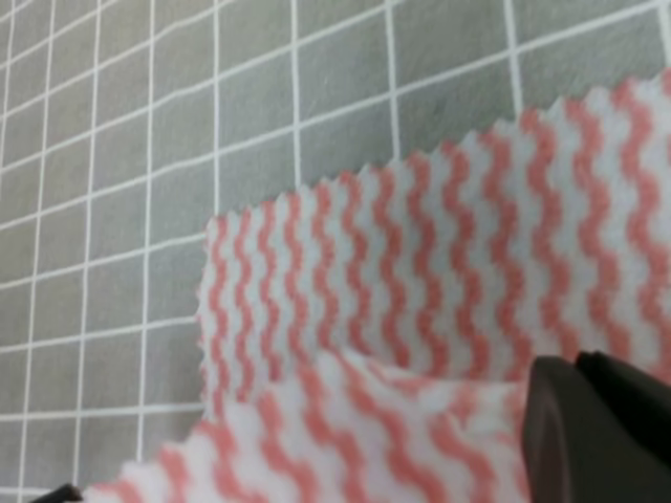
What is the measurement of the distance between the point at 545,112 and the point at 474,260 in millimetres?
55

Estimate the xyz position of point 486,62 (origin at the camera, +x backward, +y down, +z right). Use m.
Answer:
(-0.233, -0.075, 0.059)

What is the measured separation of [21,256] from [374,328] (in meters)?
0.254

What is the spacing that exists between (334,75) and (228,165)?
0.067m

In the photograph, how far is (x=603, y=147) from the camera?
0.671ft

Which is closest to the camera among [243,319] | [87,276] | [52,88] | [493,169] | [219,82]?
[493,169]

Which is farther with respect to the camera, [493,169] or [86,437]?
[86,437]

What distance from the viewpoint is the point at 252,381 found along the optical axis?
270 mm

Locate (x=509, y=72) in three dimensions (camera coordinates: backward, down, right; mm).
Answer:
(-228, -70, 66)

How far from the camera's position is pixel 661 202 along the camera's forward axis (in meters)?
0.192

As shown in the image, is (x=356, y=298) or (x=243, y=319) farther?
(x=243, y=319)

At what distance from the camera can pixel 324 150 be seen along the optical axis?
27.0 centimetres

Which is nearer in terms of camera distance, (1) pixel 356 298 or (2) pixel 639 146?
(2) pixel 639 146

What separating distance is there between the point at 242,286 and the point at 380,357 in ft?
0.251

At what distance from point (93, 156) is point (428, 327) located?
23.3cm

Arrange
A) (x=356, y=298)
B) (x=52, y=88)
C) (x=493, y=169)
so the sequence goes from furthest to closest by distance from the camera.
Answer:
(x=52, y=88) > (x=356, y=298) > (x=493, y=169)

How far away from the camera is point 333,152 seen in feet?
0.875

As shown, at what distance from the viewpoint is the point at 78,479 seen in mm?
325

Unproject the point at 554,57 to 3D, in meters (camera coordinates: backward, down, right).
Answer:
(-0.219, -0.072, 0.078)

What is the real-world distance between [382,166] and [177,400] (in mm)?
142

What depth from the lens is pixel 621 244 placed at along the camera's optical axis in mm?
197

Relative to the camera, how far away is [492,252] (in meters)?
0.219

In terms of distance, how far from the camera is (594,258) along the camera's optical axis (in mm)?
200
